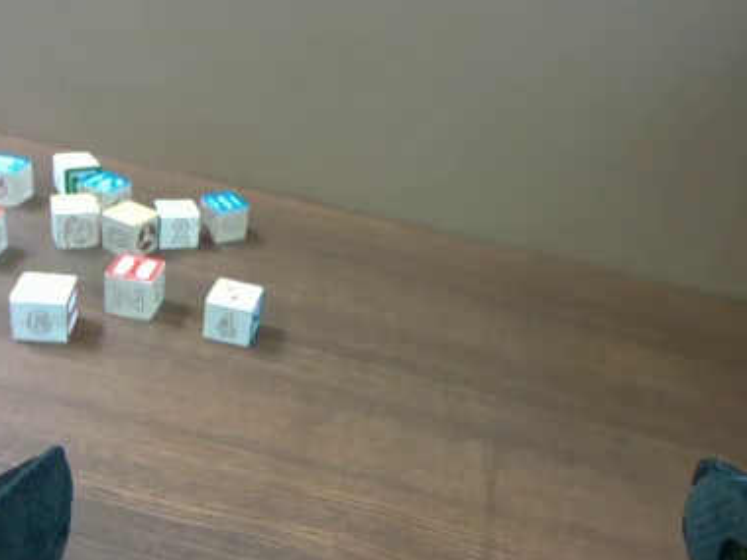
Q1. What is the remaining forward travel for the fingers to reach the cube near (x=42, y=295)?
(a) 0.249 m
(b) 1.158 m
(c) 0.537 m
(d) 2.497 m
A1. a

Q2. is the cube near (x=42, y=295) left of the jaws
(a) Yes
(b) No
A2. a

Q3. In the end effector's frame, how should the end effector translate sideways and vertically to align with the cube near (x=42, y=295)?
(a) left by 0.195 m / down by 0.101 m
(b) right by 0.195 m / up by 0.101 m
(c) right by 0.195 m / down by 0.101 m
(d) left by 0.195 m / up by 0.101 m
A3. a

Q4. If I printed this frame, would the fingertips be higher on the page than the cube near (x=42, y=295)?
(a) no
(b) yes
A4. a

